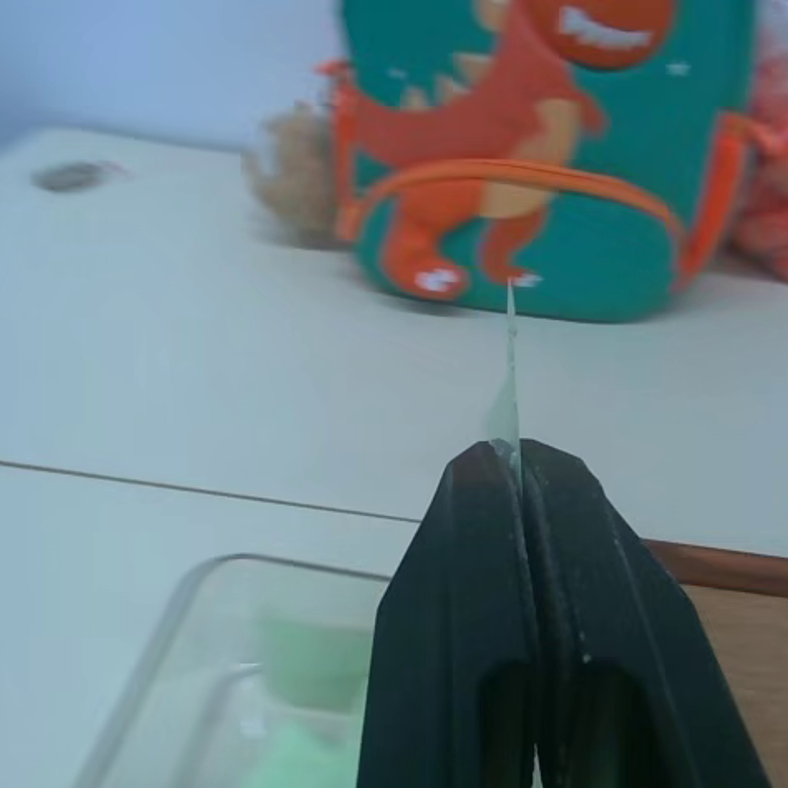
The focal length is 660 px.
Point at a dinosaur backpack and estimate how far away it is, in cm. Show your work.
Position in the image: (549, 148)
Edge pixels: (337, 160), (745, 160)
Span in pixels = 745 - 337 = 408 px
Actual span ≈ 22.4 cm
Depth = focal length × actual span / span in pixels = 660 × 22.4 / 408 = 36.2 cm
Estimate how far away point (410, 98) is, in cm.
33.0
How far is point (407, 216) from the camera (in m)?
0.352
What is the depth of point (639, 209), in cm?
35.1
